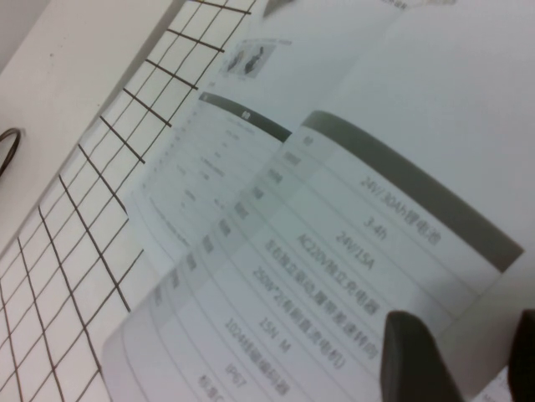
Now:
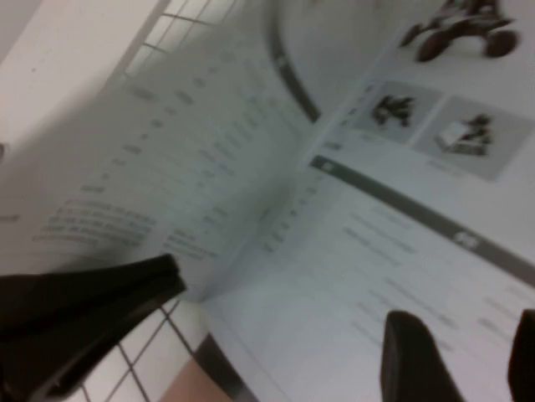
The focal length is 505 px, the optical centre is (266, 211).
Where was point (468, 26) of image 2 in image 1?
out of view
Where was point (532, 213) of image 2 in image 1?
out of view
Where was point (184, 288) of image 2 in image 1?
moved
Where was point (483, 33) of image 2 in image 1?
out of view
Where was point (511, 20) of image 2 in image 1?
out of view
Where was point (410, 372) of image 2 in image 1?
on the gripper
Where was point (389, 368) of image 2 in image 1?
on the gripper
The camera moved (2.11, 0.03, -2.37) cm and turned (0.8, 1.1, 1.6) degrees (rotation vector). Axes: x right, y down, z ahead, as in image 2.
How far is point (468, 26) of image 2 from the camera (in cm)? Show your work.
Match in image 1: out of view, so can't triangulate
Depth by eye ≈ 27.6 cm
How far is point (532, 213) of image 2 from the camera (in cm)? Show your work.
Match in image 1: out of view, so can't triangulate
Depth by eye ≈ 20.9 cm
